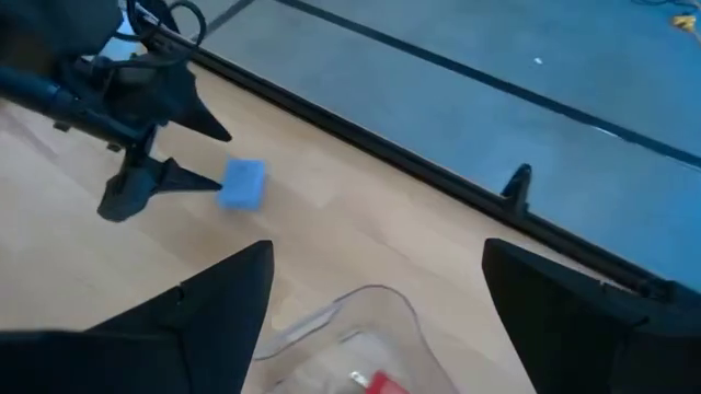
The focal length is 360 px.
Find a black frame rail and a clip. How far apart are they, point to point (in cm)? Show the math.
Black frame rail: pixel (439, 174), depth ≈ 43.9 cm
Clip: pixel (243, 183), depth ≈ 41.7 cm
Offset in the image plane ≈ 23.5 cm
Depth offset = 43.9 - 41.7 = 2.2 cm
Straight-line distance = √(offset in the image plane² + depth offset²) = √(23.5² + 2.2²) = 23.6 cm
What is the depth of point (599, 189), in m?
1.44
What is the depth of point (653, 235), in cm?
134.5
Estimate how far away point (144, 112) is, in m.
0.29
